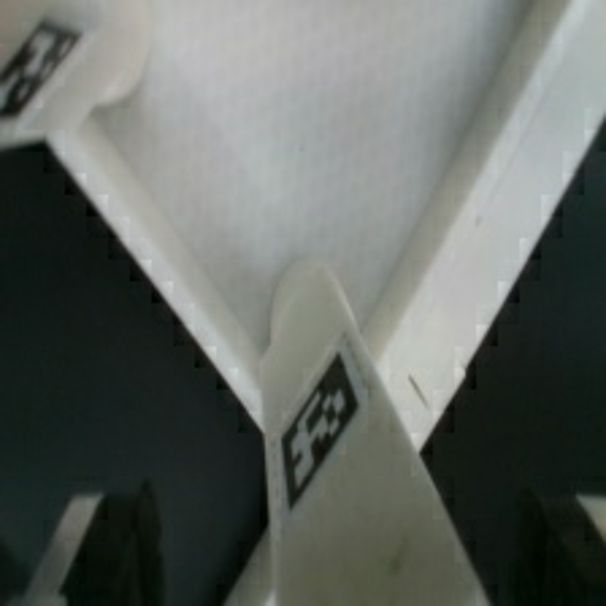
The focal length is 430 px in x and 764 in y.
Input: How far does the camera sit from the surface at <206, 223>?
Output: 17.5 centimeters
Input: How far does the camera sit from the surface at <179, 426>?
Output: 18.8 centimeters
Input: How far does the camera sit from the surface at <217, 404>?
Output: 18.8 centimeters
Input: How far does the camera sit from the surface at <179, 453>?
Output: 19.0 centimeters
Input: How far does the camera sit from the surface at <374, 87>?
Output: 17.4 centimeters
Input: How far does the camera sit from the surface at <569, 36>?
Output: 15.4 centimeters
